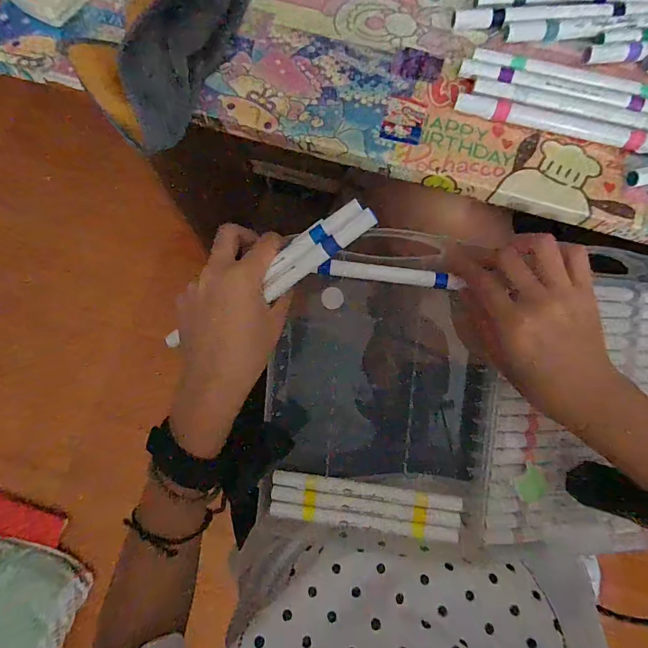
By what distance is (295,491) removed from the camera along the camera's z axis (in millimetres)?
342

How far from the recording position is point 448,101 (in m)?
0.30

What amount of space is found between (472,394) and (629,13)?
1.075 feet

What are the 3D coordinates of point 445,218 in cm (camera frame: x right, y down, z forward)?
(10.0, -8.7, 31.9)

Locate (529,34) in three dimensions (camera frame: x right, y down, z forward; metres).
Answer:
(0.162, -0.229, 0.306)

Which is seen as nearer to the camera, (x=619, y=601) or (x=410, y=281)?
(x=410, y=281)

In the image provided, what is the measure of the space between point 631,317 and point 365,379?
242 millimetres

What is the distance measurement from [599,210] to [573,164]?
0.128 ft

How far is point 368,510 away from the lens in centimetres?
33.9

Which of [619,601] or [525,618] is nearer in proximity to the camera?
[525,618]

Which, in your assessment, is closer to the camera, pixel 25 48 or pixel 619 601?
pixel 25 48

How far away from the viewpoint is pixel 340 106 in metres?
0.30

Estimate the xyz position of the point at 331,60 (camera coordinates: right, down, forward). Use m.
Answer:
(0.006, -0.208, 0.306)

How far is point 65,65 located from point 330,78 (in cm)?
20.5

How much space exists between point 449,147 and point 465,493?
0.28 metres

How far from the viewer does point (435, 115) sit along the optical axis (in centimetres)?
29.4

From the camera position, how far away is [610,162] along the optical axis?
0.933 feet

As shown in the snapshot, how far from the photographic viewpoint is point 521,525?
33.6cm

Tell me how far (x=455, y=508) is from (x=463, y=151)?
0.29 meters

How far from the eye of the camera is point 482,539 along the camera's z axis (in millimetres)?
328

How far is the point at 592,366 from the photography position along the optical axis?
0.828ft
